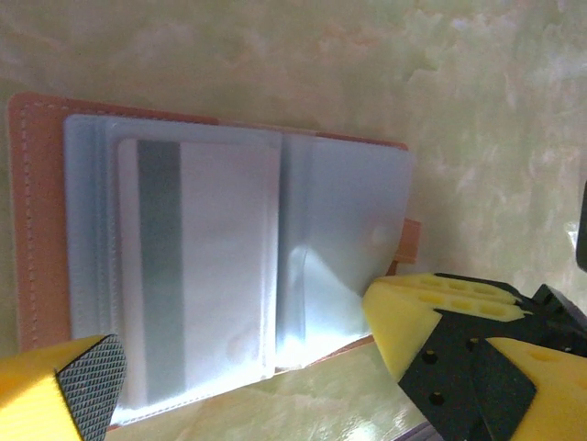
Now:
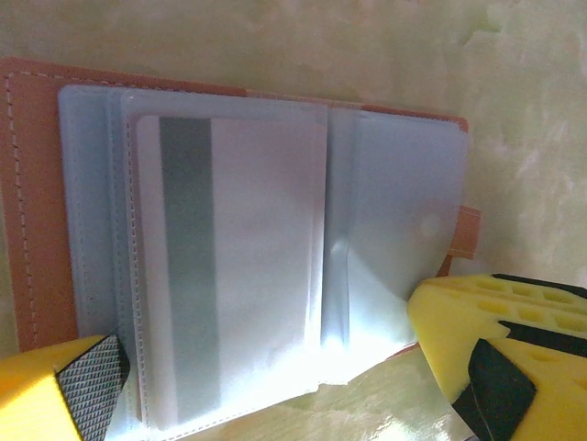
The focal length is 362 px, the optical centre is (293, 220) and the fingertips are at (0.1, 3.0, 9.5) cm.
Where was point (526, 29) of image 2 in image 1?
[459, 69]
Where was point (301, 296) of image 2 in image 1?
[257, 291]
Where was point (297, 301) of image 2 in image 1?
[254, 296]
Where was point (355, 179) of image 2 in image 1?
[310, 194]
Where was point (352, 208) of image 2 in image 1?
[308, 219]
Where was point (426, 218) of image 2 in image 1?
[375, 228]
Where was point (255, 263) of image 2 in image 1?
[217, 264]
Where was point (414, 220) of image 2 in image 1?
[364, 229]
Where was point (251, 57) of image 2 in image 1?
[227, 90]
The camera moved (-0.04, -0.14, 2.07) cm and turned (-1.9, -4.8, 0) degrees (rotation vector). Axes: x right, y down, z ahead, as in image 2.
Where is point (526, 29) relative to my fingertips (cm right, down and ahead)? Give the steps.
Match in image 1: (459, 69)
Lens distortion: small
With the camera's turn undone = (459, 69) rotated by (1.9, 4.8, 0) degrees = (500, 48)
Shift in x = 500 − 526 = -26 px
Pixels from centre = 500 − 293 = 207 px
Depth = (focal length × move right − pixels from centre × move ahead) / shift = (362 × (-0.04) − 207 × 2.07) / (-26) = (-14.48 − 428.49) / (-26) = -442.97 / (-26) = 17.0 cm
Right of the camera ≈ 11.1 cm
Down from the camera ≈ -9.1 cm
From the fingertips = (right, down, depth) − fingertips = (11.1, -9.1, 17.0) − (0.1, 3.0, 9.5) = (11.0, -12.1, 7.5) cm
Between the fingers? no
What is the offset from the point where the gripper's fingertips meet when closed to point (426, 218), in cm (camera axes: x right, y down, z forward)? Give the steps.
Match in image 1: (375, 228)
Lens distortion: small, but there's too little parallax to triangulate reliably
Depth by eye ≈ 13.7 cm
Right of the camera = (x − centre x) × depth / focal length = (426 − 293) × 13.7 / 362 = 5.0 cm
Down from the camera = (y − centre y) × depth / focal length = (218 − 220) × 13.7 / 362 = -0.1 cm
From the fingertips = (right, down, depth) − fingertips = (5.0, -0.1, 13.7) − (0.1, 3.0, 9.5) = (4.9, -3.1, 4.2) cm
Between the fingers? no
